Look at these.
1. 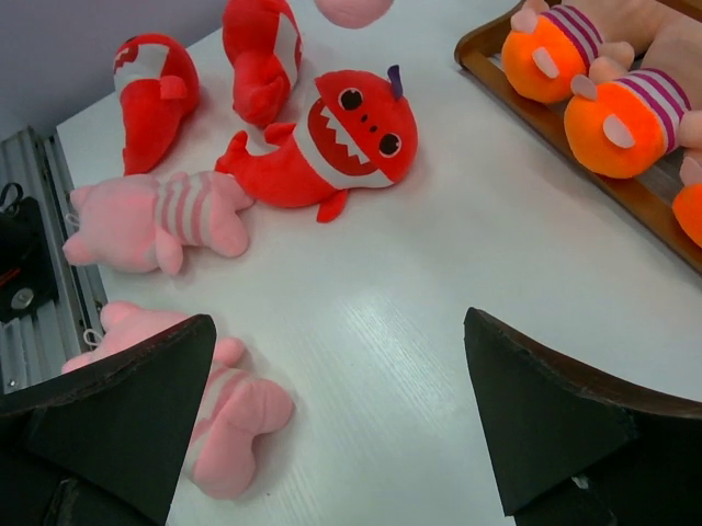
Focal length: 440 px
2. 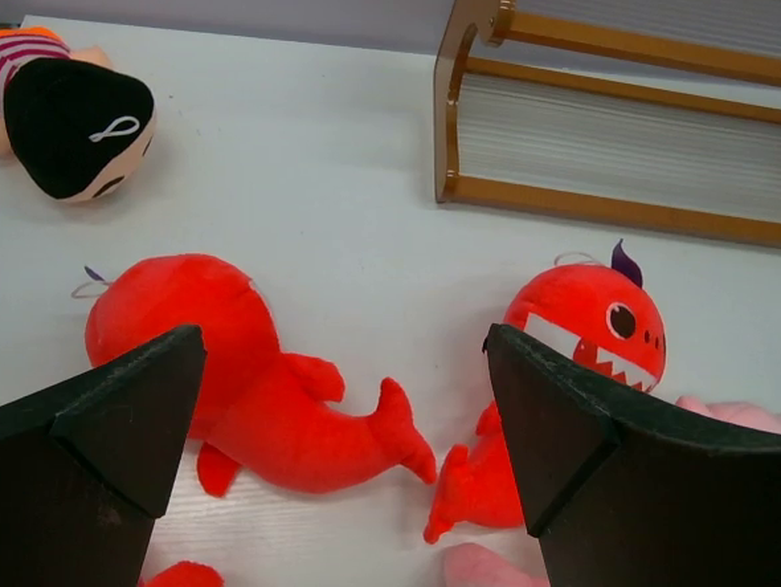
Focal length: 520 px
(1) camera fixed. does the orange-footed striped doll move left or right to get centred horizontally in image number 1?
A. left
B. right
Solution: A
